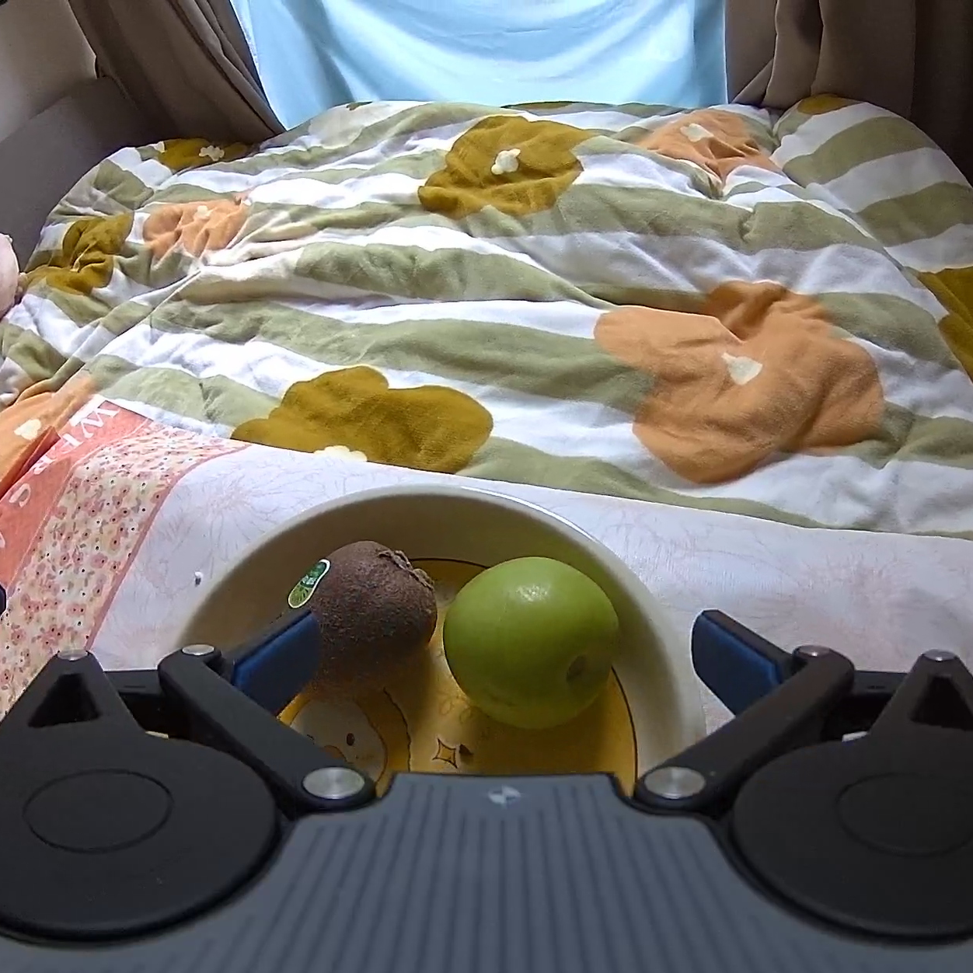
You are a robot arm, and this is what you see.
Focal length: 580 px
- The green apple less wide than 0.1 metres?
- yes
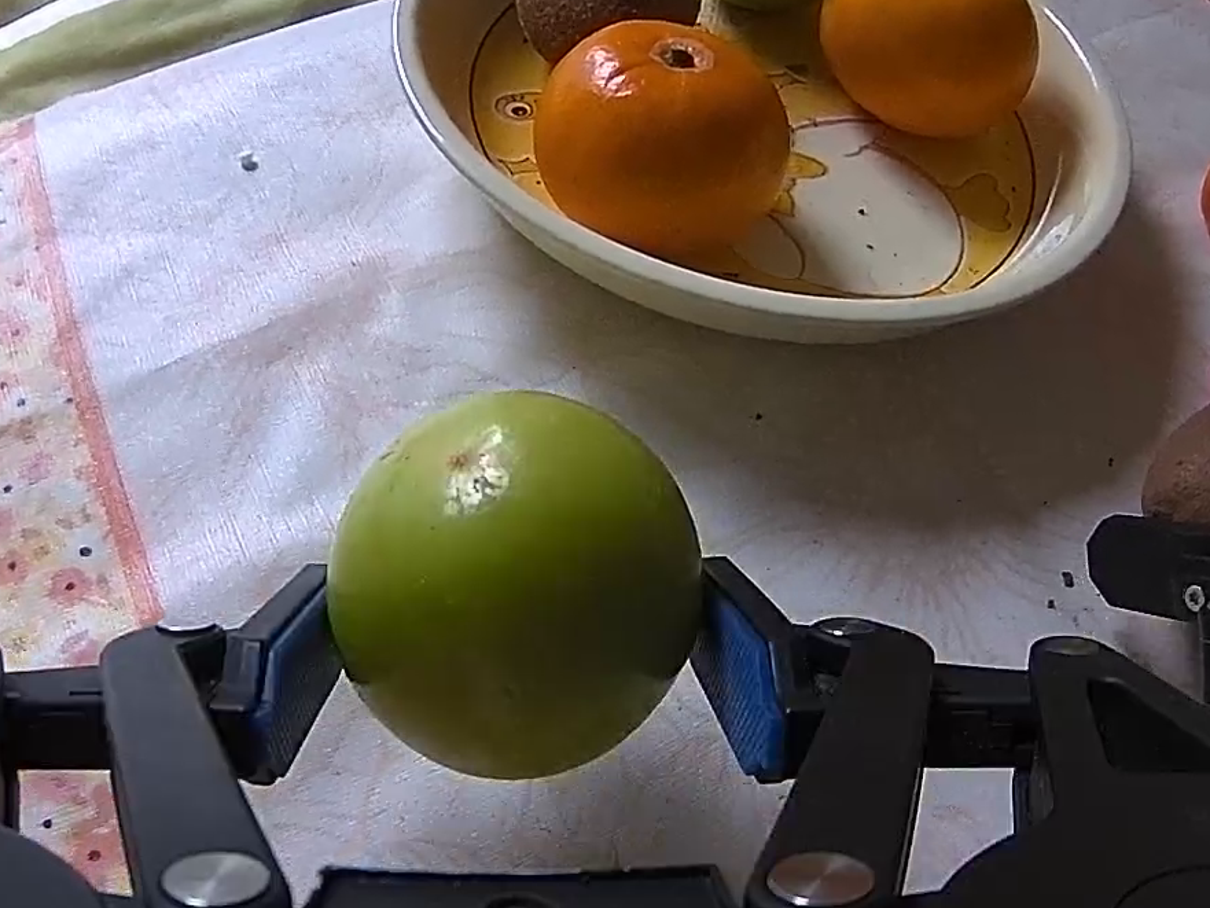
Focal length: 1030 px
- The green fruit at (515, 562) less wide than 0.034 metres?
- no
